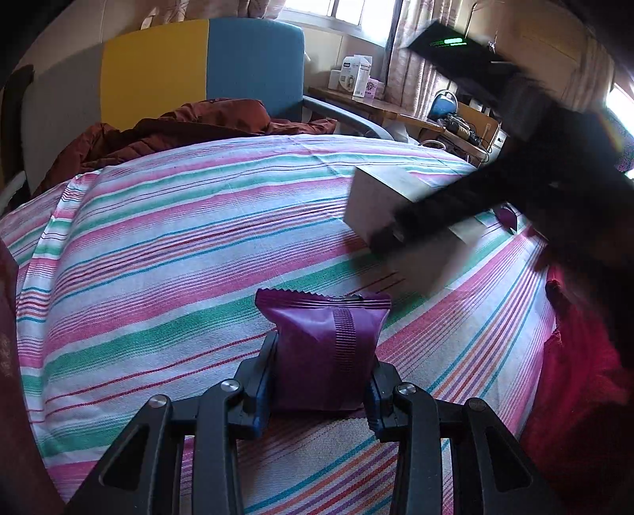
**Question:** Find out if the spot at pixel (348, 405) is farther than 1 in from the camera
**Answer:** yep

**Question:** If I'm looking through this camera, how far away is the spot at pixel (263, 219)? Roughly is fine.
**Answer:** 7 in

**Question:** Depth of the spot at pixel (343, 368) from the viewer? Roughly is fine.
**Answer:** 3 in

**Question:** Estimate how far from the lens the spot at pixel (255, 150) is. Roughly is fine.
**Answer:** 11 in

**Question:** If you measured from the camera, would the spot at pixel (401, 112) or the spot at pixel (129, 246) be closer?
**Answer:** the spot at pixel (129, 246)

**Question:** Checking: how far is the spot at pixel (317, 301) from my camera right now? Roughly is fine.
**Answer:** 4 in

